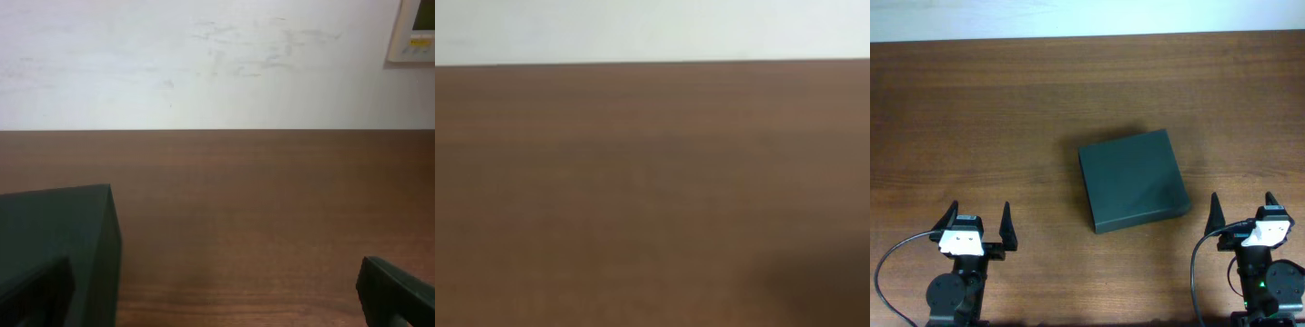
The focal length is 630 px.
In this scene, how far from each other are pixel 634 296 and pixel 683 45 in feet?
1.14

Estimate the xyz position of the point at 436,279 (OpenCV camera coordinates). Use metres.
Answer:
(-0.123, 0.066, 0.344)

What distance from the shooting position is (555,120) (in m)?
0.52

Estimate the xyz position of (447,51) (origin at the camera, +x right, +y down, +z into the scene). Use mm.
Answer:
(-199, -109, 588)

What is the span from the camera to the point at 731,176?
46.5 centimetres

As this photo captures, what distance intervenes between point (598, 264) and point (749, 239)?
9.9 cm

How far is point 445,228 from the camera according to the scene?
0.38m

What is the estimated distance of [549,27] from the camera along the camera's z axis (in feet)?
1.96

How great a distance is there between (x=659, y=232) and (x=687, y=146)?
0.12 metres

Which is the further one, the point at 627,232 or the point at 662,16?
the point at 662,16

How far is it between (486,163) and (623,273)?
0.491 ft

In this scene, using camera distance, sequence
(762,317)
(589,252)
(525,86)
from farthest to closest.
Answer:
(525,86) > (589,252) > (762,317)

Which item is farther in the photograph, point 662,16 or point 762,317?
point 662,16

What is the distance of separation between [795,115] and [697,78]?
0.10 meters

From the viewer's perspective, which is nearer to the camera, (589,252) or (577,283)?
(577,283)

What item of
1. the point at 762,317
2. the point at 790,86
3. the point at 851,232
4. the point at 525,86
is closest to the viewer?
the point at 762,317

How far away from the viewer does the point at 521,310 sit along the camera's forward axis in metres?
0.33

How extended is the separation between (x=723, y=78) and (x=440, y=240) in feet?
1.11

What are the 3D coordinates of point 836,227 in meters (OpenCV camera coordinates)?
(0.116, 0.041, 0.426)

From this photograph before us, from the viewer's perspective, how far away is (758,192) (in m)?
0.45

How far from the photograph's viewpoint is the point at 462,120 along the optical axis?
0.50 meters

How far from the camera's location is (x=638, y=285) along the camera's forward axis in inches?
14.12

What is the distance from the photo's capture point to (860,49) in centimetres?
67.9
